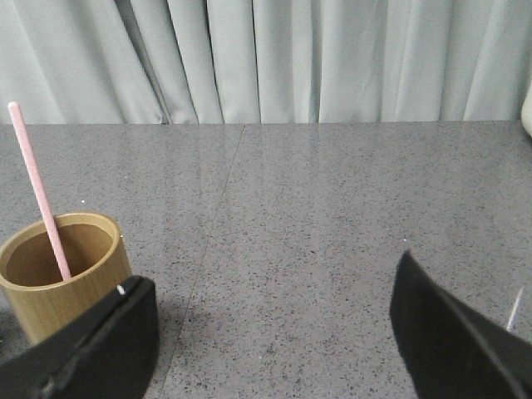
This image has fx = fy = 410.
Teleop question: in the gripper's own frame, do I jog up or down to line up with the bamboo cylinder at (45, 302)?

Move the gripper down.

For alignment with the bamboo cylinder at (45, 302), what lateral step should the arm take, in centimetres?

14.1 centimetres to the left, roughly.

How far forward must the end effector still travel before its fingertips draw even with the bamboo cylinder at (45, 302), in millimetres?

119 millimetres in the pointing direction.

